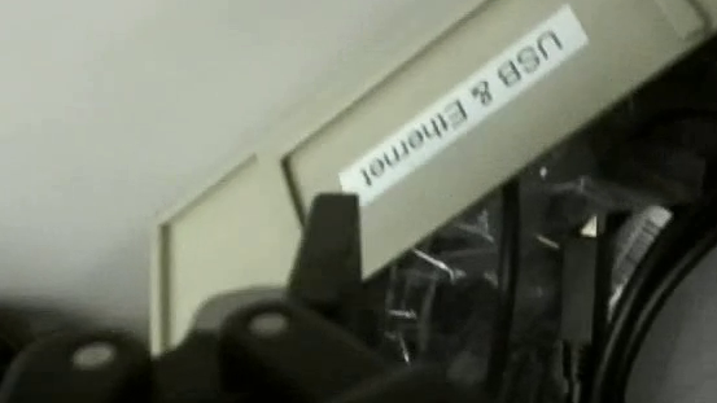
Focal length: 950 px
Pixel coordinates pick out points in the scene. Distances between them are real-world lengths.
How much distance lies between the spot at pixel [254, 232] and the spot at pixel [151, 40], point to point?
65 mm

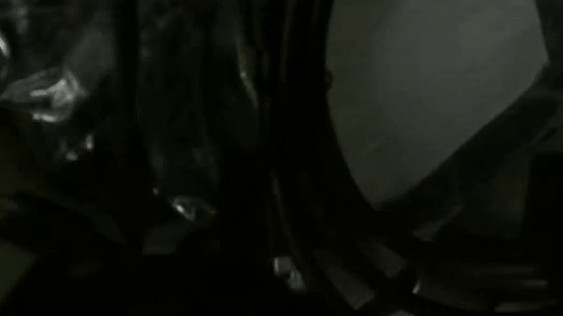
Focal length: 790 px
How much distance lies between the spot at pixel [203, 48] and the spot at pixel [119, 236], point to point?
46 mm

